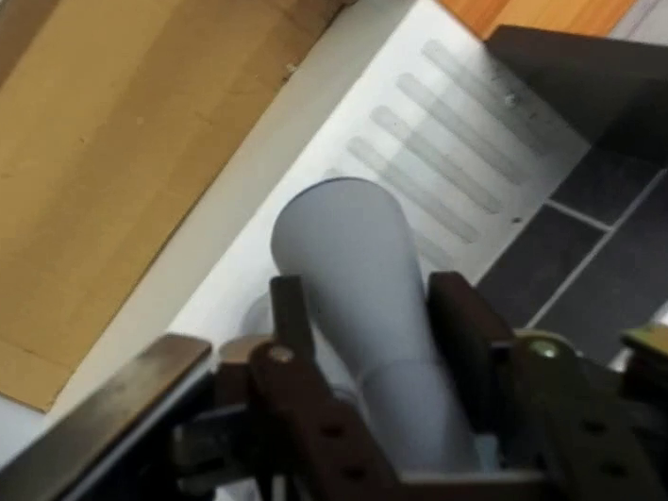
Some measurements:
<question>Between the surface at (566,209) and the point near (348,232), which is at greater depth? Use a full sentence.</question>
<answer>In terms of distance to the camera, between the surface at (566,209) and the point near (348,232) the larger belongs to the surface at (566,209).</answer>
<question>If I'm looking through this camera, how far away is the surface at (325,384)? Measure in cm. A rough figure will do. Use a full sentence.</question>
<answer>The camera sees the surface at (325,384) at a depth of 11 cm.</answer>
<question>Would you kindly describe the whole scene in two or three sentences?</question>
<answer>A smooth grey object with a wide, rounded end sits between the dark jaws of a gripper. Behind it is a white surface with a row of parallel ridges, with a flat brown panel to the left. Dark tiles with pale lines between them are visible on the right, and a bit of orange-brown wood appears at the top.</answer>
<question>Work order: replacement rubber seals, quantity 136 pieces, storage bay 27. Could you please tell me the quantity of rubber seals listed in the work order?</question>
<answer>The work order lists 136 pieces.</answer>
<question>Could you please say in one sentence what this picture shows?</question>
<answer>A close-up view from a gripper shows a smooth grey, flared object between its dark fingers, above a white ridged surface.</answer>
<question>So how far away from us is the surface at (136,42) in this picture? Measure in cm. A rough figure will do. Use a full sentence.</question>
<answer>The distance from the camera to the surface at (136,42) is 36 cm.</answer>
